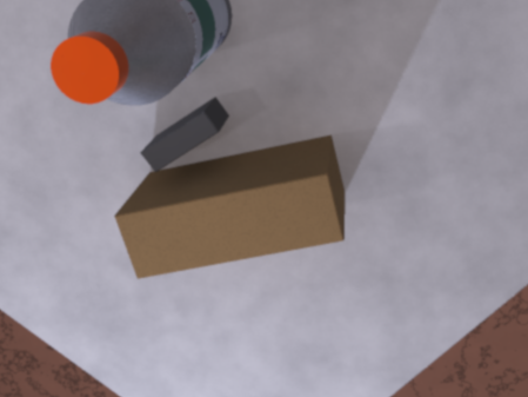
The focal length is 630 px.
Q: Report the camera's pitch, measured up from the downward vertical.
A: approximately 25°
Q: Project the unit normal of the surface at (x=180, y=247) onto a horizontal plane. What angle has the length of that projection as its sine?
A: approximately 0°
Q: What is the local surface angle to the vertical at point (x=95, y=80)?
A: approximately 90°
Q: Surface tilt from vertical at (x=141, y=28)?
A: approximately 27°
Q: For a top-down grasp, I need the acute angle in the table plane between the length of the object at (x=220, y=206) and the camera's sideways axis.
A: approximately 15°
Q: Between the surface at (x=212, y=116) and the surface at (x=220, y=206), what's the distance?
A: approximately 6.7 centimetres
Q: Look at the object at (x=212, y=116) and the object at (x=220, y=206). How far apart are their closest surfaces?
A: approximately 1.1 centimetres
